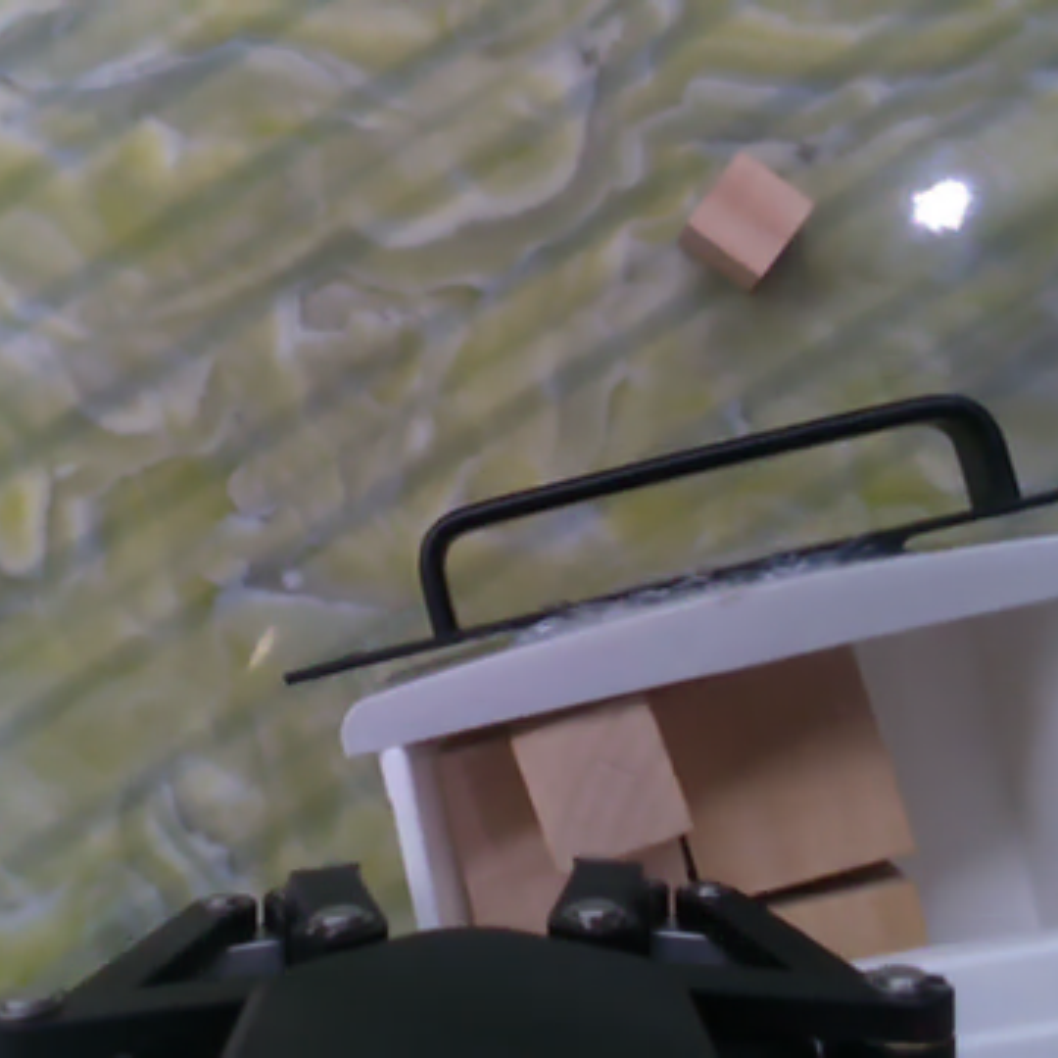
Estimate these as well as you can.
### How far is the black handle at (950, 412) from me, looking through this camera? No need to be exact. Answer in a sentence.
Relative to the camera, the black handle at (950, 412) sits at a depth of 33 cm.

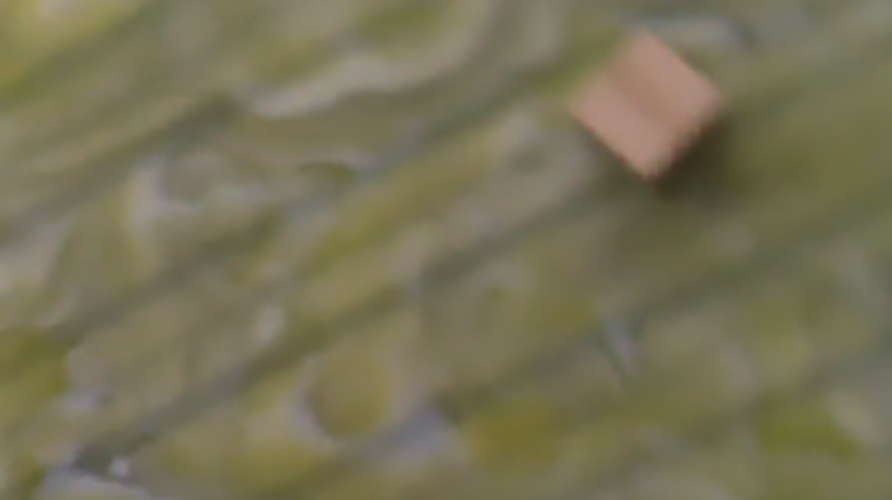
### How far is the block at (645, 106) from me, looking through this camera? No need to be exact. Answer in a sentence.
Relative to the camera, the block at (645, 106) sits at a depth of 44 cm.

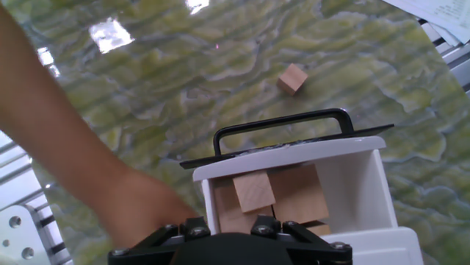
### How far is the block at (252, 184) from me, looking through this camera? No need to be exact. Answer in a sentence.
Relative to the camera, the block at (252, 184) sits at a depth of 31 cm.

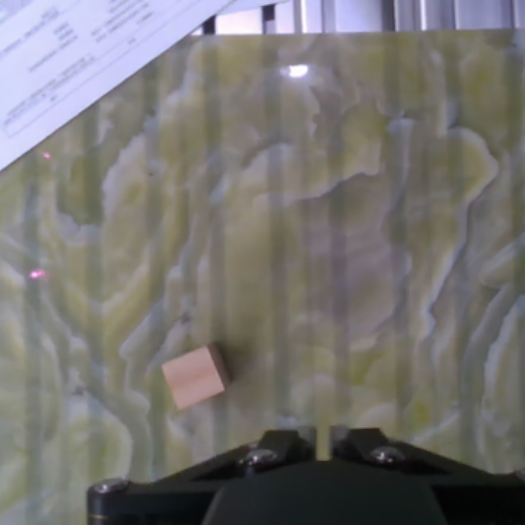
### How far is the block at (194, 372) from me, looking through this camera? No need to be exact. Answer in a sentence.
Relative to the camera, the block at (194, 372) sits at a depth of 40 cm.

